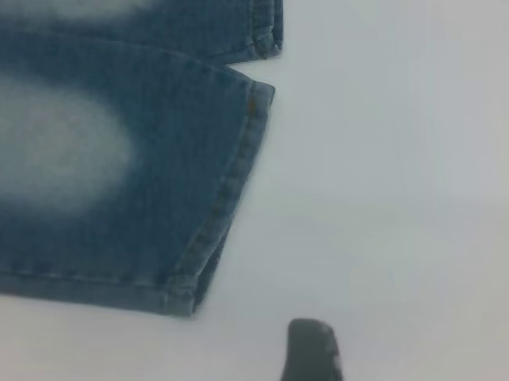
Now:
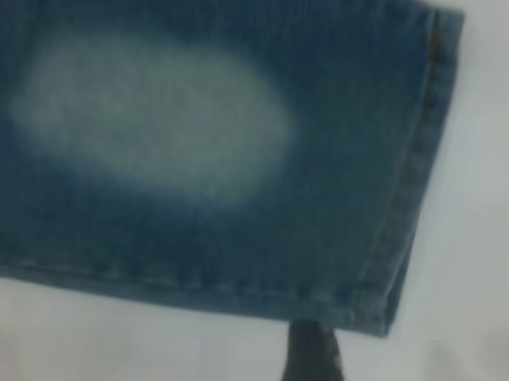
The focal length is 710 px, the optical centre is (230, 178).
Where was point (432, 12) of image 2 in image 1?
[251, 81]
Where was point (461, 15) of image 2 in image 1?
[273, 86]
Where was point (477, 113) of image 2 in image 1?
[281, 154]
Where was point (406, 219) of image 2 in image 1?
[219, 224]
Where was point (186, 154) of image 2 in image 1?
[38, 168]
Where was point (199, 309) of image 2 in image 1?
[28, 292]
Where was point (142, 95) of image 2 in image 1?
[6, 122]
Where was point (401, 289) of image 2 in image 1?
[210, 278]
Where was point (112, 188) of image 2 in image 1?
out of view
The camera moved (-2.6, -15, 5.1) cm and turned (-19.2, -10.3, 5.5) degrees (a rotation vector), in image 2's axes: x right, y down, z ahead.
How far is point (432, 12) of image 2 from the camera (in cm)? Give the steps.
In image 1: (251, 81)
Lens distortion: small
With the camera's turn undone = (251, 81) rotated by (19.2, 10.3, -5.5) degrees = (368, -198)
Disparity in y = -198 − 12 = -210 px
Pixels from centre = -198 − 178 = -376 px
Depth = (focal length × move down − pixels from centre × move ahead) / disparity = (710 × (-15) − (-376) × 5.1) / (-210) = (-10650 − (-1917.6)) / (-210) = -8732.4 / (-210) = 41.6 cm
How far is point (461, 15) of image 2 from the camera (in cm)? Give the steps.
In image 1: (273, 86)
Lens distortion: small
With the camera's turn undone = (273, 86) rotated by (19.2, 10.3, -5.5) degrees = (394, -196)
Disparity in y = -196 − 15 = -211 px
Pixels from centre = -196 − 178 = -374 px
Depth = (focal length × move down − pixels from centre × move ahead) / disparity = (710 × (-15) − (-374) × 5.1) / (-211) = (-10650 − (-1907.4)) / (-211) = -8742.6 / (-211) = 41.4 cm
